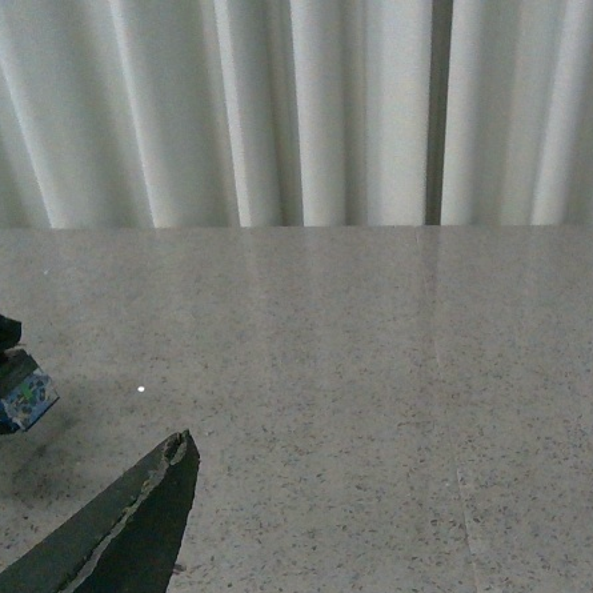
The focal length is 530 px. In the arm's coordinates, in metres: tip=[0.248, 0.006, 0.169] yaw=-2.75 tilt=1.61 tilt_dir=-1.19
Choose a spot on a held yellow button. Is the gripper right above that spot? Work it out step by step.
Held yellow button: at (8, 395)
Going straight down, the gripper lands: below the image
Offset right in the image ≈ -0.212 m
Offset up in the image ≈ 0.175 m
Image right, in the arm's axes = (cos(yaw), sin(yaw)) = (cos(-2.75), sin(-2.75)) = (-0.924, -0.382)
Image up, in the arm's axes = (-sin(yaw), cos(yaw)) = (0.382, -0.924)
Move = offset right × image right + offset up × image up = -0.212 × (-0.924, -0.382) + 0.175 × (0.382, -0.924) = (0.263, -0.081) m
Target = tip + move = (0.248, 0.006) + (0.263, -0.081) = (0.511, -0.075) m
Distance to move = √(0.263² + (-0.081)²) = 0.275 m
Lined up (within 0.02 m)? 0.275 ≥ 0.02, so no
